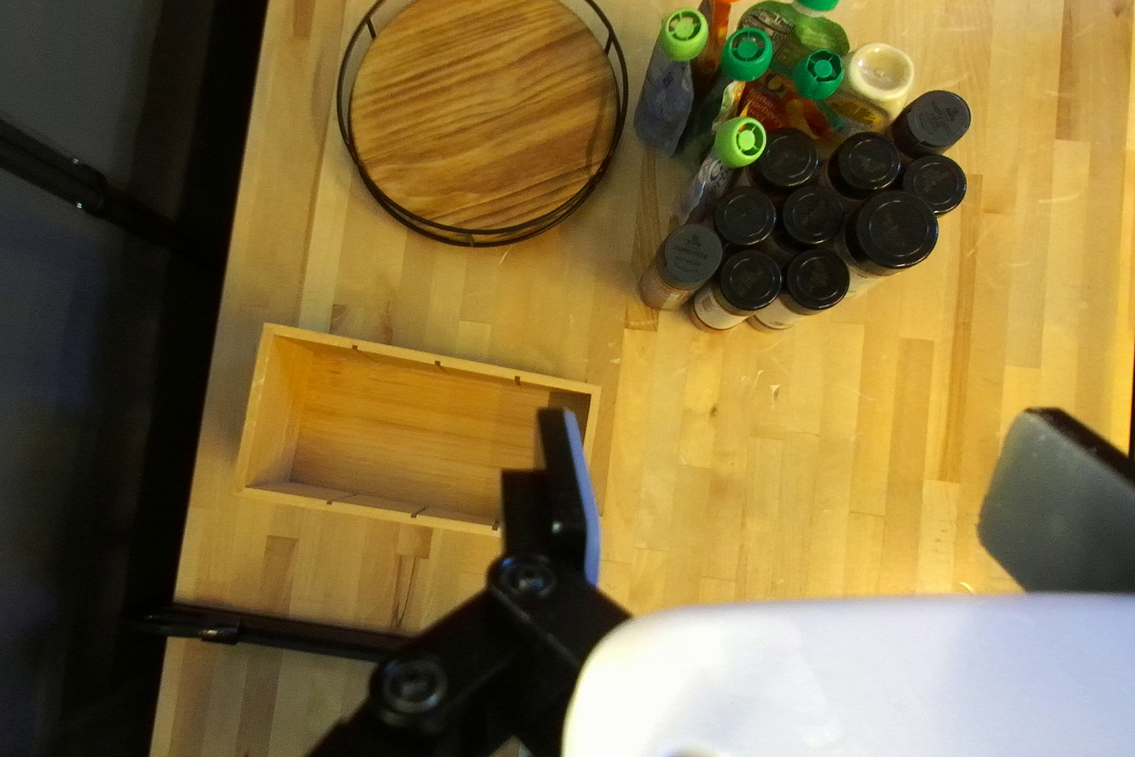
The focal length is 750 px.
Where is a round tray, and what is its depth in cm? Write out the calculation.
Location: (481, 88)
Edge pixels: (337, 114), (625, 114)
Apparent size = 625 − 337 = 288 px
Actual size ≈ 24.8 cm
Depth = focal length × actual size / apparent size = 750 × 24.8 / 288 = 64.6 cm
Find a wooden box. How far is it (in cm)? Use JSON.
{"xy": [389, 427], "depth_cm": 63.9}
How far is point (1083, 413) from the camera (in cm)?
61.0
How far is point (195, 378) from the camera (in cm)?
93.4
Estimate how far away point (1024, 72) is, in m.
0.64
